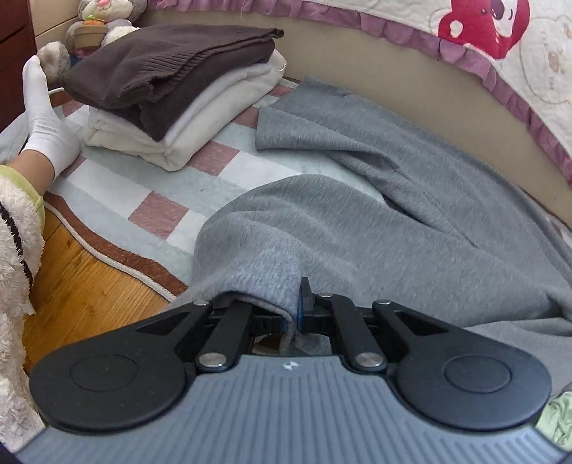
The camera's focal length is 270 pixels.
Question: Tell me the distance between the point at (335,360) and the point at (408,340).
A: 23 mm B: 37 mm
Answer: A: 23 mm

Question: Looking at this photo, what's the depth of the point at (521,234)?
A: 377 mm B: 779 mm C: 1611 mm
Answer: A: 377 mm

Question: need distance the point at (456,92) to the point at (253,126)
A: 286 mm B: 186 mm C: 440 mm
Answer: C: 440 mm

